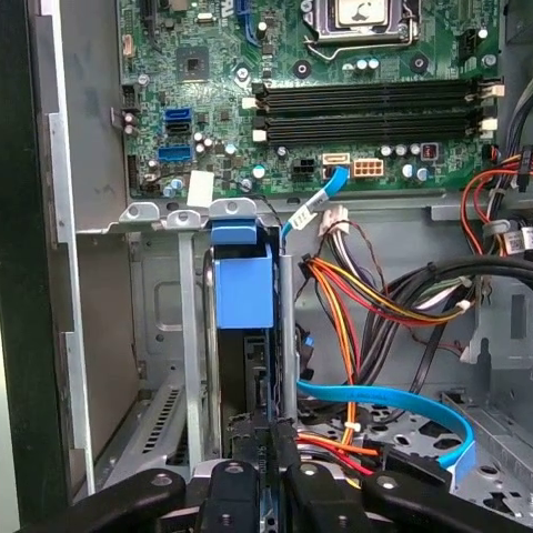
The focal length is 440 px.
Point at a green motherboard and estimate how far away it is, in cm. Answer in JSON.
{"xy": [197, 58], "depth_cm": 29.1}
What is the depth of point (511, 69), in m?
0.289
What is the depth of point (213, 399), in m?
0.174
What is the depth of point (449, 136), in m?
0.282
